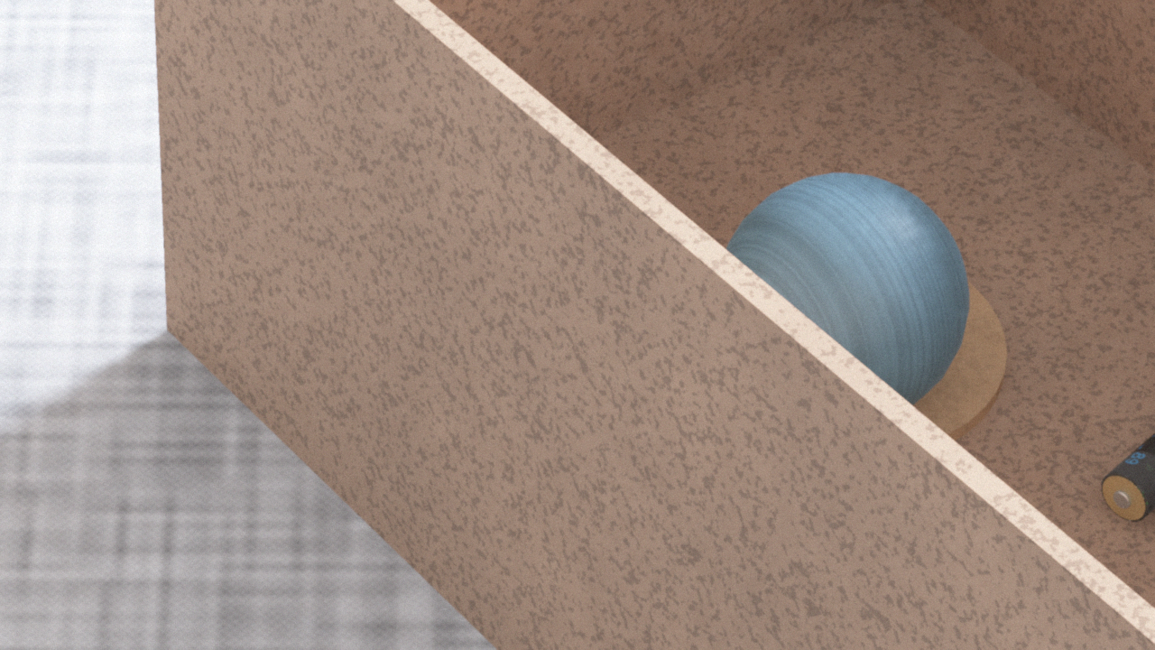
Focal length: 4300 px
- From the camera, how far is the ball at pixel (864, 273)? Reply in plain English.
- The camera is 1053 mm from the ball at pixel (864, 273).
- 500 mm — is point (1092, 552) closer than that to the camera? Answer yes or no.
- no
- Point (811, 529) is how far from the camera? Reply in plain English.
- Maybe 899 mm.
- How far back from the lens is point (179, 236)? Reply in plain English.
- 1096 mm.
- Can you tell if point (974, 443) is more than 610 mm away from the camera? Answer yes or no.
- yes
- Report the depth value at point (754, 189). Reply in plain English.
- Around 1171 mm.
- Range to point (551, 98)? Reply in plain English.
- About 1163 mm from the camera.
